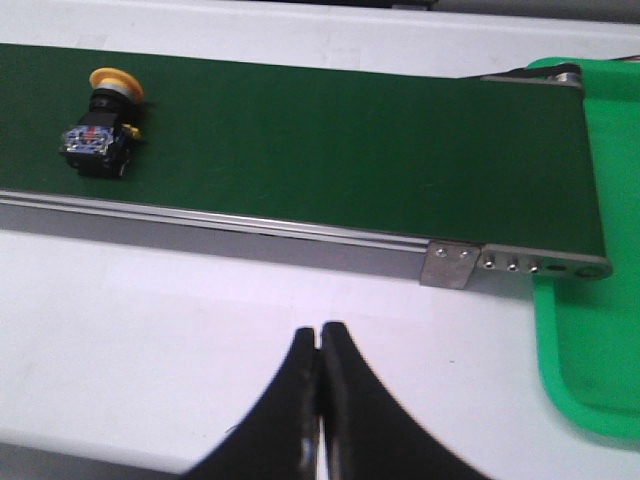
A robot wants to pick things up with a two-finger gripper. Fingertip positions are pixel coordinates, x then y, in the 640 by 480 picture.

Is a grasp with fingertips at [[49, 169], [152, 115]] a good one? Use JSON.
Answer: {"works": true}

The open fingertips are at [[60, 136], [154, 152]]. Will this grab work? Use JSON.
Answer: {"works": true}

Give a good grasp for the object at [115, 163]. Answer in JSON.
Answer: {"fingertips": [[82, 106], [150, 156]]}

